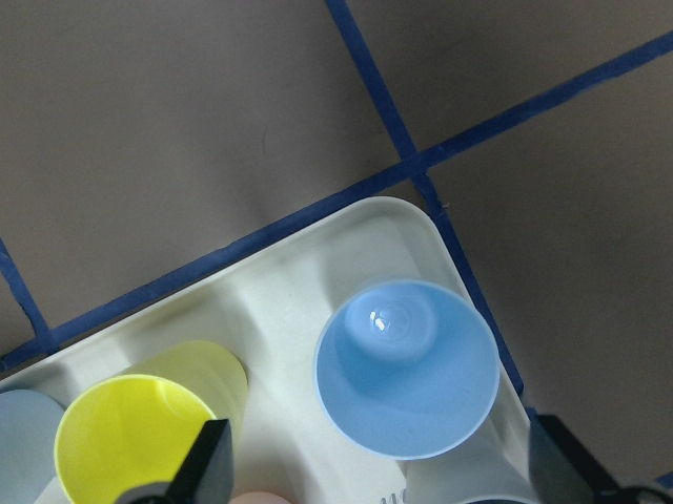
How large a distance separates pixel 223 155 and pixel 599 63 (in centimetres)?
21.3

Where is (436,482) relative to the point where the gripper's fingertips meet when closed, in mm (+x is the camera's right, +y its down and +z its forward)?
(34, 52, 74)

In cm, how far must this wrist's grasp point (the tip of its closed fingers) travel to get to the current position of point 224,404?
9.1

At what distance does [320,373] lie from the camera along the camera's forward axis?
208 millimetres

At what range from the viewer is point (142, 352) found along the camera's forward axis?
0.284 m

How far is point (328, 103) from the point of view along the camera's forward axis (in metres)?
0.270

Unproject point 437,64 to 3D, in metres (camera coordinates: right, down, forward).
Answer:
(0.054, -0.104, 0.267)

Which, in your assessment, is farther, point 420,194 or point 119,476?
point 420,194

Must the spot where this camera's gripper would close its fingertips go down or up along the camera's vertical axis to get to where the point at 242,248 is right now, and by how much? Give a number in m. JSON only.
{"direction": "up", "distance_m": 0.061}

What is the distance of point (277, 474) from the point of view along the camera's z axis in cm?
29.1

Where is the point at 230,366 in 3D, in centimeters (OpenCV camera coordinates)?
(-5.9, 6.1, 26.4)

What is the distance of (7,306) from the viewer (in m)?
0.285

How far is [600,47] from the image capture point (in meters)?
0.265

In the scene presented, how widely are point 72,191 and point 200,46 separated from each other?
110 mm

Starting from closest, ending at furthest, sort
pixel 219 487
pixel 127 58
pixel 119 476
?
pixel 219 487 → pixel 119 476 → pixel 127 58

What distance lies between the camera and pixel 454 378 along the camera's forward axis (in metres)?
0.234

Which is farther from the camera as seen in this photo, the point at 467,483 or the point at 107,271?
the point at 107,271

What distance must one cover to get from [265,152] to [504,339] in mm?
174

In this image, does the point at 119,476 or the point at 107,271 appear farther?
the point at 107,271

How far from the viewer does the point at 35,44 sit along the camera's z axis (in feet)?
0.883

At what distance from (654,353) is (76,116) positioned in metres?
0.358

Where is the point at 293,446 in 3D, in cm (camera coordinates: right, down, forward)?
(-2.7, 11.4, 28.9)

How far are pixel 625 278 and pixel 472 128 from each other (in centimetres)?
12.3

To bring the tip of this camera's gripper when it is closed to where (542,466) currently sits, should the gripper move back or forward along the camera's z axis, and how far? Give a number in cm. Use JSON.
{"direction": "back", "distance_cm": 3.6}

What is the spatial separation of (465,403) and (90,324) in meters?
0.215

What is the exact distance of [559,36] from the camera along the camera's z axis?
0.264 m

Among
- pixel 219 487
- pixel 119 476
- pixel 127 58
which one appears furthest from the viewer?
pixel 127 58
